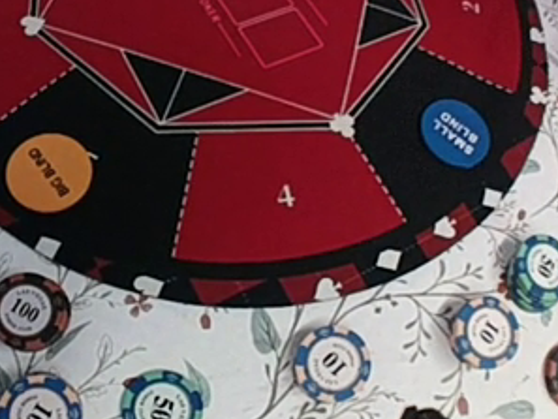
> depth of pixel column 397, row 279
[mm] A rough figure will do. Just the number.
357
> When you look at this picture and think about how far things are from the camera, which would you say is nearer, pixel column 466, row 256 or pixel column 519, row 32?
pixel column 466, row 256
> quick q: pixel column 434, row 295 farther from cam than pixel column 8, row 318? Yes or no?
Yes.
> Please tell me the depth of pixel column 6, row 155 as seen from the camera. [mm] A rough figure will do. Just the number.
338
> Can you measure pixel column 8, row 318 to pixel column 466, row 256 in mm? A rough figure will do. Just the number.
256
